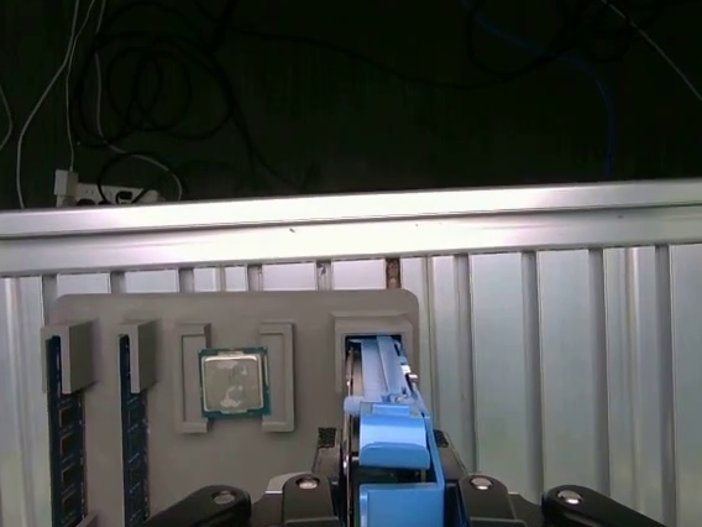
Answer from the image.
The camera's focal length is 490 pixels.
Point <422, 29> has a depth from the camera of 1093 mm.
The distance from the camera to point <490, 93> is 1100 mm.
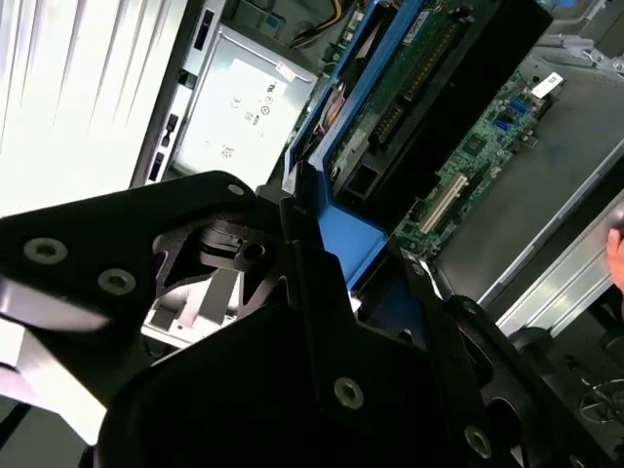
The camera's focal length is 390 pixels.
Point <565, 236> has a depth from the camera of 332 mm.
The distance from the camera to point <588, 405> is 1746 mm.
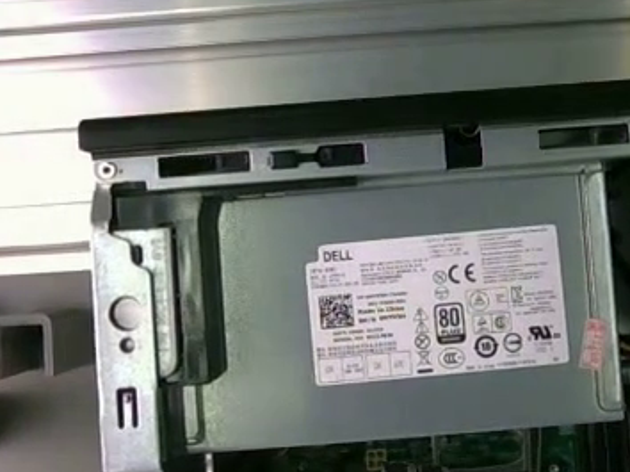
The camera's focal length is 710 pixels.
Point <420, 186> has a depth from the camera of 213 mm.
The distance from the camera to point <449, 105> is 202 mm.
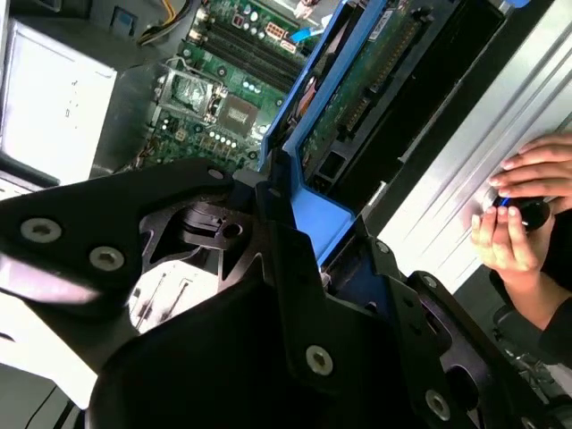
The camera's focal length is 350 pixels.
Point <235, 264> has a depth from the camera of 112 mm.
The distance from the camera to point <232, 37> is 388 mm.
